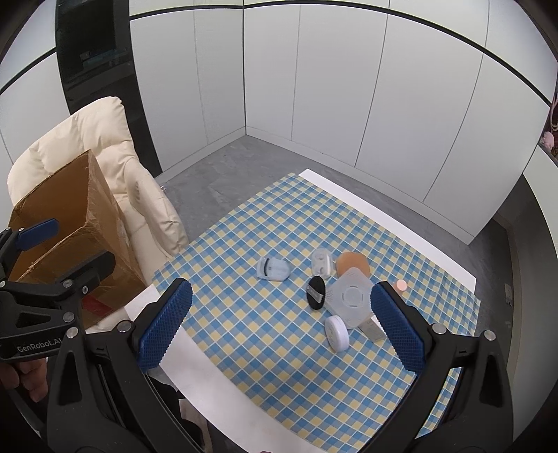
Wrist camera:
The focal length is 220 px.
Looking at this photo, is the surface at (302, 109) farther from the camera than the surface at (213, 334)? Answer: Yes.
The surface at (233, 217) — depth, in cm? Answer: 44
Given the surface at (245, 386) and the surface at (309, 122), return the one farther from the camera. Answer: surface at (309, 122)
